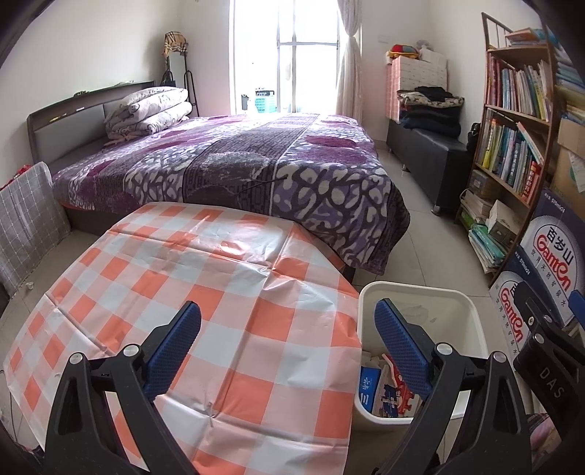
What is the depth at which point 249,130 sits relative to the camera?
893mm

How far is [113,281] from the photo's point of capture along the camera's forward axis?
32.5 cm

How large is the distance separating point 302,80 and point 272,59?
0.455m

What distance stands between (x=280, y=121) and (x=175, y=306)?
120.4cm

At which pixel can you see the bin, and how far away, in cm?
(471, 310), 27.9 cm

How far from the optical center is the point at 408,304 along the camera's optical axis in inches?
13.49

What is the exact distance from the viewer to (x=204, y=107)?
226.8 cm

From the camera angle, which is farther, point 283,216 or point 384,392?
point 283,216

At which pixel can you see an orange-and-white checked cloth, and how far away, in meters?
[219,292], 0.325 meters

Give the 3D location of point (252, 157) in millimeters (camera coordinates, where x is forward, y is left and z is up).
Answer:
(566, 95, 225)

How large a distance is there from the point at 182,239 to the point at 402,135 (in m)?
1.817

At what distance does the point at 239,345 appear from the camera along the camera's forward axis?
0.840 ft

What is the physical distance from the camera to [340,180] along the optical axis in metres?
0.488

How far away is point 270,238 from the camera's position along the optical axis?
1.435ft

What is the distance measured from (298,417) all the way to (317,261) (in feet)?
0.866

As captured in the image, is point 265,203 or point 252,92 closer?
point 265,203

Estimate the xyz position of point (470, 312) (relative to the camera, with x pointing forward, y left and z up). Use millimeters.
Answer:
(280, -315, -122)

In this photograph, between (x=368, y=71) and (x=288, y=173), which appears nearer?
(x=288, y=173)

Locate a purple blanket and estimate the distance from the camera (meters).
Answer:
[256,160], 0.546 meters

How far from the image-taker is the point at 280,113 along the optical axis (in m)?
1.636
